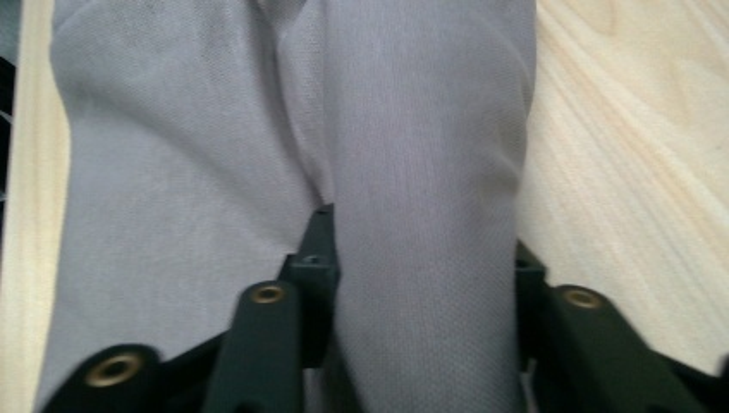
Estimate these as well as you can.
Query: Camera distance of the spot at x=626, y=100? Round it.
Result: 12 centimeters
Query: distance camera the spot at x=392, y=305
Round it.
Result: 7 centimeters
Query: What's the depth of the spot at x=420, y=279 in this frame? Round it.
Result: 7 centimeters
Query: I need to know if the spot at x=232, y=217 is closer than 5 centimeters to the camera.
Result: no
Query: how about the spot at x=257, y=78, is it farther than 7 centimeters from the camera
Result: yes
